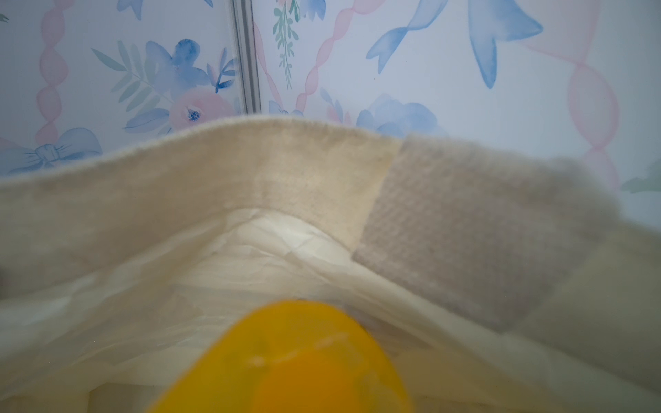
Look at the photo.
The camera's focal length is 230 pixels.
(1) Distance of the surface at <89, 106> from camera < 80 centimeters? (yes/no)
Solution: yes
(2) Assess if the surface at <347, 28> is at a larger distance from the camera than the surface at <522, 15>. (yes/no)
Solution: yes
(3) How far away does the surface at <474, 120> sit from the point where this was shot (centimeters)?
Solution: 25.1 centimeters
